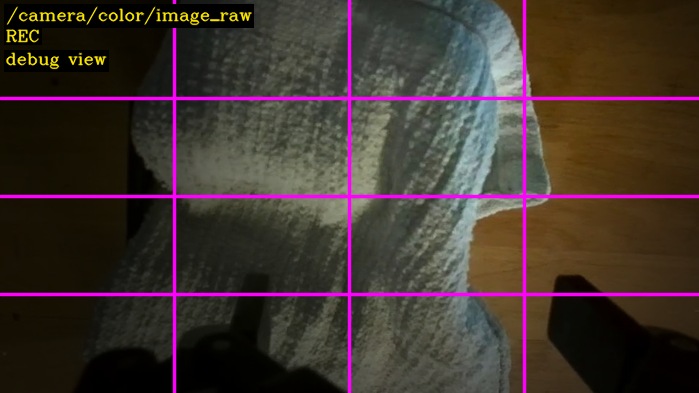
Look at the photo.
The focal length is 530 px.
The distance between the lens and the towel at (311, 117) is 180 mm.
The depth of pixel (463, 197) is 169 mm.
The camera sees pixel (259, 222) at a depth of 205 mm.
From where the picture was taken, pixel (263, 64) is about 177 mm away.
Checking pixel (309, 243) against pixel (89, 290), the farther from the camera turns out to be pixel (89, 290).
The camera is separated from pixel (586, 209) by 377 mm.
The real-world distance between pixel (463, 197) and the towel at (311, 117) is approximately 57 mm.
